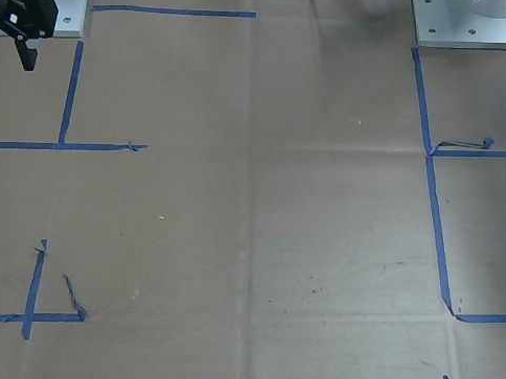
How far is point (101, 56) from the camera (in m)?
1.038
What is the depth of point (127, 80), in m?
1.025
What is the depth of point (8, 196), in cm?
91.7
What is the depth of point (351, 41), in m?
1.081
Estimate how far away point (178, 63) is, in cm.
103.6
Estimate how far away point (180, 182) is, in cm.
94.1
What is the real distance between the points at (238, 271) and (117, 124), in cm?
27.8
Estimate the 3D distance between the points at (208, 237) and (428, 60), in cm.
42.7
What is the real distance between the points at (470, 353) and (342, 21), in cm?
53.4
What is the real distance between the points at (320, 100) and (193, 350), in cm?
39.5
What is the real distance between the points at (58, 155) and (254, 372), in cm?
39.0
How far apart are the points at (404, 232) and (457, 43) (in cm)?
33.7
